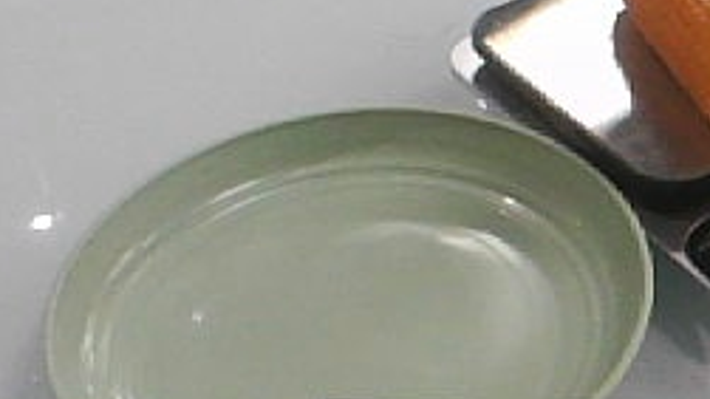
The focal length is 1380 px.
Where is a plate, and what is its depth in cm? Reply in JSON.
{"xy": [343, 256], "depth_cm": 49.8}
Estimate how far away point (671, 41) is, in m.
0.504
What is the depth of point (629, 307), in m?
0.447
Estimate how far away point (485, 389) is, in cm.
44.3
